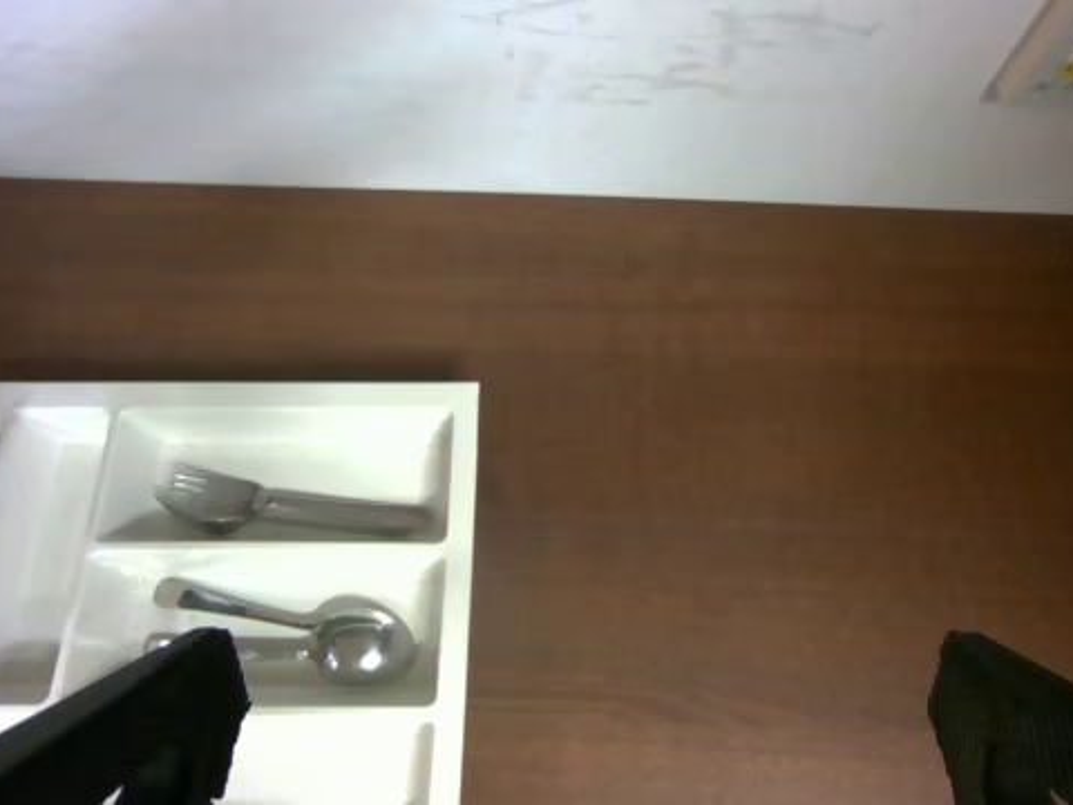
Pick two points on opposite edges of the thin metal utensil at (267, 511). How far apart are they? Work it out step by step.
Real span ~ 18.9 cm
Opposite edges: (155, 491), (406, 536)
Span in the image = sqrt((406 - 155)**2 + (536 - 491)**2) = 255 px
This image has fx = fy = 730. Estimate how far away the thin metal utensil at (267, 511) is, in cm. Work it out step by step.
Depth = focal length * real span / span in the image = 730 * 18.9 / 255 = 54.1 cm
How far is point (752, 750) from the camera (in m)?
0.487
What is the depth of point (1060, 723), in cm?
7.0
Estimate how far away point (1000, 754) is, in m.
0.080
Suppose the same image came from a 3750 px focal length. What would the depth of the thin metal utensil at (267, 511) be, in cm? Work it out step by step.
Depth = focal length * real span / span in the image = 3750 * 18.9 / 255 = 277.9 cm
